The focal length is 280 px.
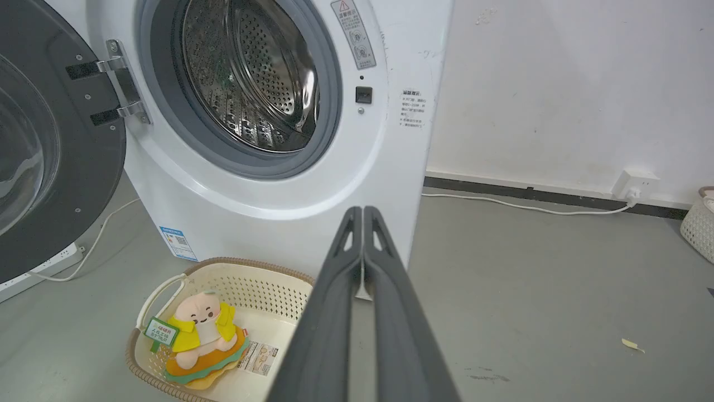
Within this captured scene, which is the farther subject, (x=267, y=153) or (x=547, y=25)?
(x=547, y=25)

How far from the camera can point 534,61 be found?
71.2 cm

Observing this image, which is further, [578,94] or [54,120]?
[578,94]

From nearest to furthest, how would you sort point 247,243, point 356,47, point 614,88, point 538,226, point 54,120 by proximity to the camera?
point 356,47 → point 54,120 → point 247,243 → point 614,88 → point 538,226

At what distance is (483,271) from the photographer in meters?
0.730

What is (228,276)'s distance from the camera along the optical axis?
1.909ft

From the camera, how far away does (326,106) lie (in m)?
0.393

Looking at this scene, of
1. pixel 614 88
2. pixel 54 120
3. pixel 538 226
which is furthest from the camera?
pixel 538 226

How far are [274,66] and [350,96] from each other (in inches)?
17.52

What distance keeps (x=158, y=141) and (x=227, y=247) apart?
0.869ft

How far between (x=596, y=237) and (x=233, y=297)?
1.038 m

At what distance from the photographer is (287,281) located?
554 mm

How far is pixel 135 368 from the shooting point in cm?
39.4

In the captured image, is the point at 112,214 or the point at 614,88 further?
the point at 112,214

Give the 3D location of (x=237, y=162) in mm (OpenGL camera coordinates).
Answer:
(-219, 69, -509)

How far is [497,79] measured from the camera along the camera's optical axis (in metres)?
0.760

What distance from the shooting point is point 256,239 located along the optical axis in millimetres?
588

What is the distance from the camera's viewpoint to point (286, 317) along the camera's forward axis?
1.992 feet

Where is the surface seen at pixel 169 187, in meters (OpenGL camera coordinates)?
(-0.382, 0.025, -0.560)

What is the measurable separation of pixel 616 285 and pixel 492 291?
334 mm

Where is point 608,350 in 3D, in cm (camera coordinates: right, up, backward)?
(54.0, -32.1, -55.2)

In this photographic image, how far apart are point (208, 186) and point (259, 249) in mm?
171
